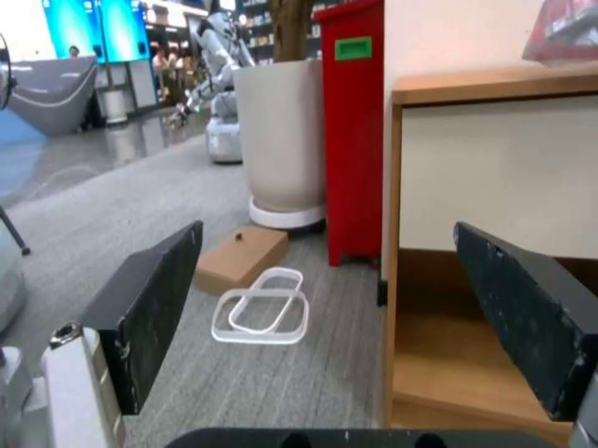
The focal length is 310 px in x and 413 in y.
Which sits further from the lens, the surface at (35, 282) or the surface at (531, 376)?
the surface at (35, 282)
distance the surface at (255, 118) and the surface at (531, 376)
approx. 101.3 centimetres
For the surface at (116, 161) and the surface at (43, 111), which is farther from the camera?
the surface at (43, 111)
Give me the depth of the surface at (255, 118).
approx. 103.1 centimetres
From where this photo was taken, how far away is the surface at (266, 351)?
approx. 72.8 centimetres
